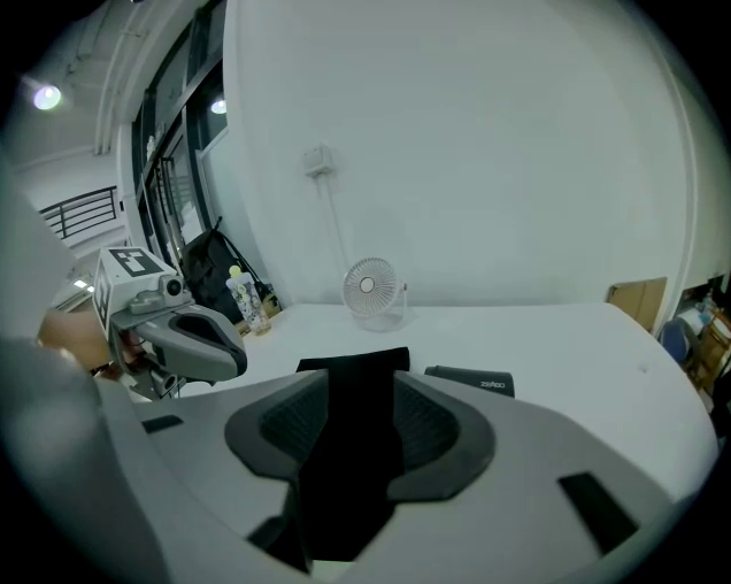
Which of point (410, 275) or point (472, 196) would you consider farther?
point (410, 275)

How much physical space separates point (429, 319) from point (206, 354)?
0.448m

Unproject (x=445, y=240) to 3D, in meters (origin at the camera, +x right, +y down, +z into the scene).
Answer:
(0.236, -0.150, 0.475)

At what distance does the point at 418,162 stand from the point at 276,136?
1.698ft

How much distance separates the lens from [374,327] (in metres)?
0.461

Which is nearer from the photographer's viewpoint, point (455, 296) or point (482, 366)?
point (482, 366)

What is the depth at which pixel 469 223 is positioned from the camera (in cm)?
43.4

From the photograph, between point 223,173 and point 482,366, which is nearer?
point 482,366

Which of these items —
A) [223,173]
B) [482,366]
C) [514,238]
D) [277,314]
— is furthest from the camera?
[223,173]

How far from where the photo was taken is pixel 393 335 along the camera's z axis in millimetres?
416

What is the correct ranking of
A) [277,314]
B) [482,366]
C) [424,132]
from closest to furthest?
[482,366] < [424,132] < [277,314]

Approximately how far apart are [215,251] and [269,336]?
436 millimetres

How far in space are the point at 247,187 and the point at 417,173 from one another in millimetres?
643

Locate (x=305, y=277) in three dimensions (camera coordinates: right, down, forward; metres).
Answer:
(-0.249, -0.059, 0.693)

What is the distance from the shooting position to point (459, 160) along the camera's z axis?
14.59 inches

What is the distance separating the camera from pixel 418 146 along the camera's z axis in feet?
1.260

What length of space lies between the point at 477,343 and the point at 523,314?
173mm

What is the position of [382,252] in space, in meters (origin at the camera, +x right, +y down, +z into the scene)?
(0.054, -0.128, 0.549)

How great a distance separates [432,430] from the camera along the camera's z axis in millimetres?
71

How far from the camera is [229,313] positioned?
1.869ft

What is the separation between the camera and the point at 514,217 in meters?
0.388

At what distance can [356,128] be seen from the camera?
0.399m

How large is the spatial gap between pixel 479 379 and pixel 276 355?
462 millimetres
